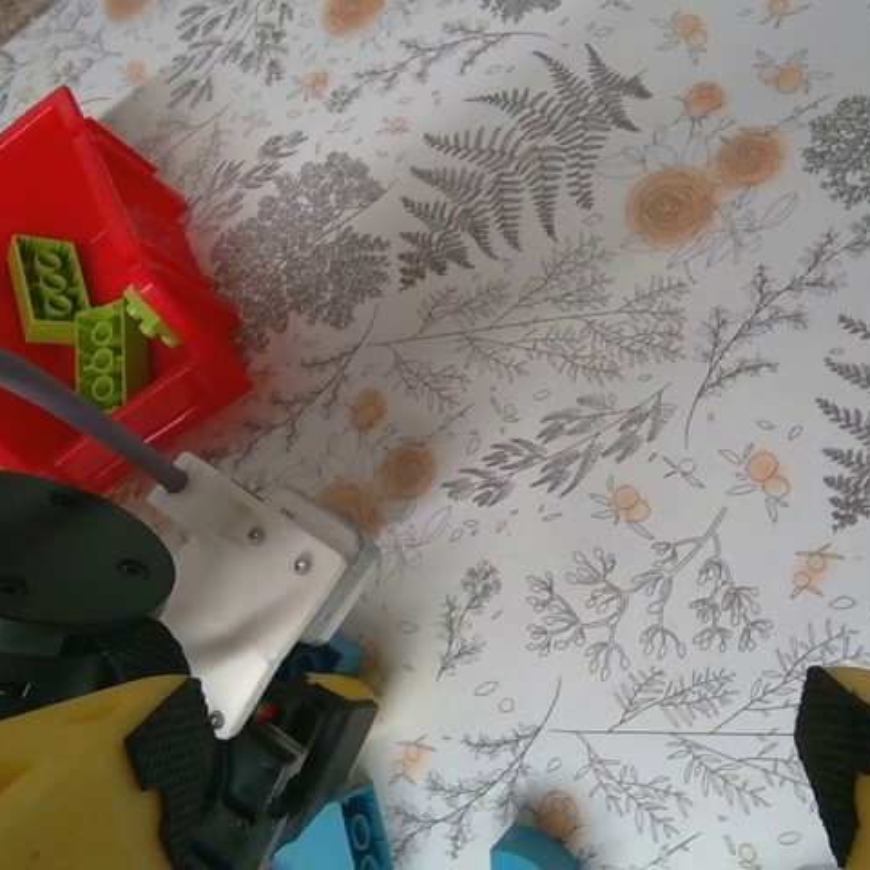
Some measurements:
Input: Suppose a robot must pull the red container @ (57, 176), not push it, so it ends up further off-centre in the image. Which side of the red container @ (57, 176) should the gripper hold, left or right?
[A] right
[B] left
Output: B
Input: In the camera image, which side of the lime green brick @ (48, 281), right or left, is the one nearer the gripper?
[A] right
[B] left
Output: A
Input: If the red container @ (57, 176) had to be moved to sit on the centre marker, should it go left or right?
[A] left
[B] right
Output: B
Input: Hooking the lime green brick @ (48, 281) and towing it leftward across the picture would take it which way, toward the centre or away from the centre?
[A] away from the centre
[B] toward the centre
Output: A
